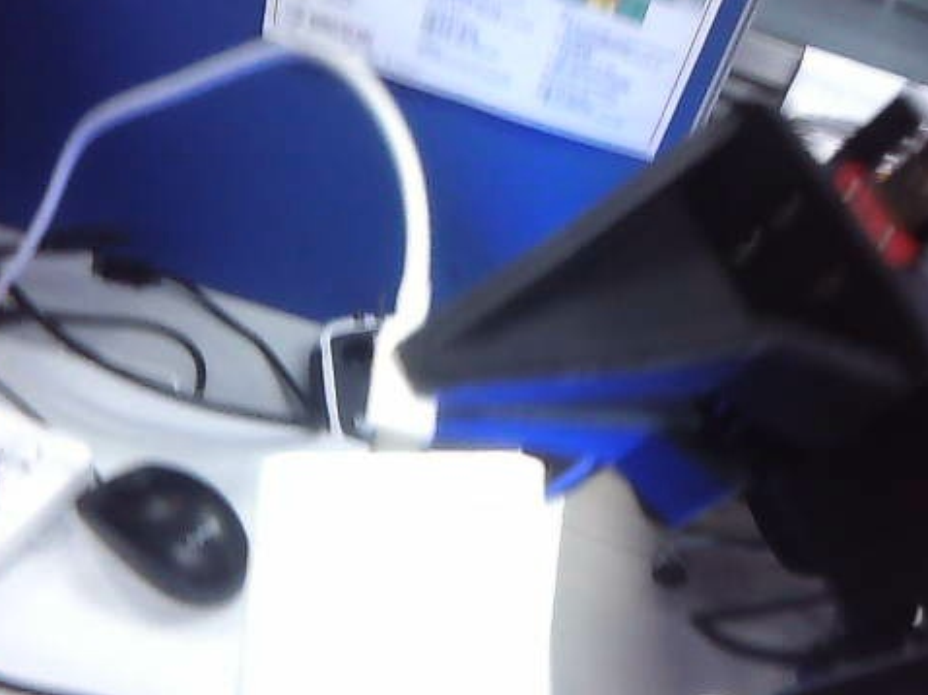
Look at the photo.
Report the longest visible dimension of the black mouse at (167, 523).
0.095 m.
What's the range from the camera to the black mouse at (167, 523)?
0.484 m.
